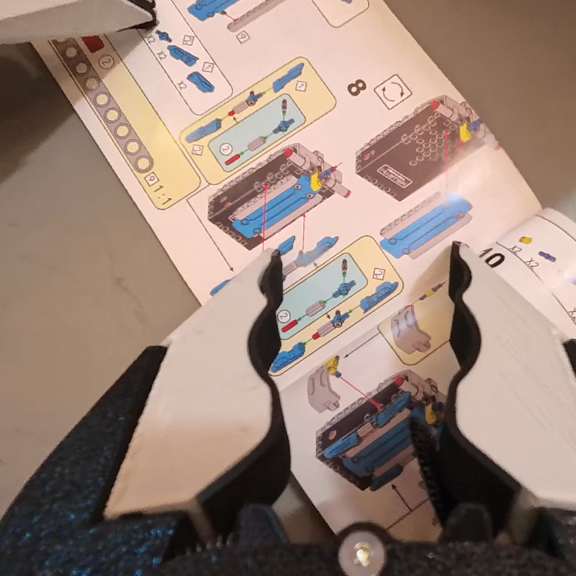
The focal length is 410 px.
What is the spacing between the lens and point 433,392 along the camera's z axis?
0.444 ft

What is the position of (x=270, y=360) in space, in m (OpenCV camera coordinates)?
(-0.003, 0.019, 0.110)

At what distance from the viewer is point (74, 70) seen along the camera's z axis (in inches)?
7.38

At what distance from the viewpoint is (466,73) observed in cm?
15.4

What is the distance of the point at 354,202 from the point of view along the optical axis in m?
0.155

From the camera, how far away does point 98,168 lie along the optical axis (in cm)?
18.0

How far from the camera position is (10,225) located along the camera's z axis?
0.184 meters

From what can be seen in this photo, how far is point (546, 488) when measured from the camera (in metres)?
0.056

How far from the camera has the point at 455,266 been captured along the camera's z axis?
11.8 cm

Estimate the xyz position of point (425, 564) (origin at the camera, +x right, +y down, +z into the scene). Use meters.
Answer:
(0.017, 0.034, 0.048)

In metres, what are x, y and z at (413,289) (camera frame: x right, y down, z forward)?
(0.046, 0.001, 0.141)

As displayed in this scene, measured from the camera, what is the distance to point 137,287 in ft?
0.560
